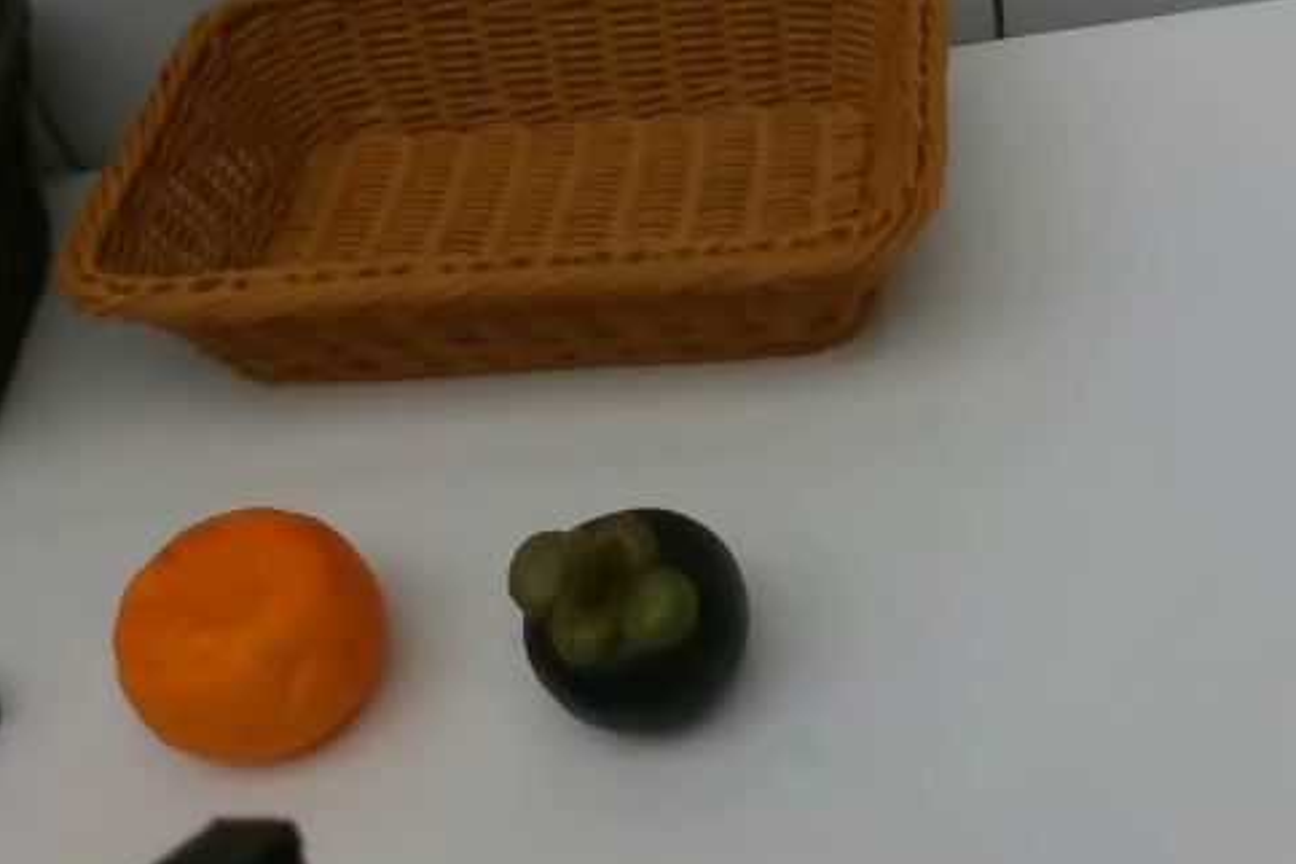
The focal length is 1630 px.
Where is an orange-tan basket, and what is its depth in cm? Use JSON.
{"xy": [513, 146], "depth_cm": 67.3}
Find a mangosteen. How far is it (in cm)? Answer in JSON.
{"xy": [637, 618], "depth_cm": 42.1}
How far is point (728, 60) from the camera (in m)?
0.661
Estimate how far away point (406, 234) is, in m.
0.640
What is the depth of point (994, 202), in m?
0.600
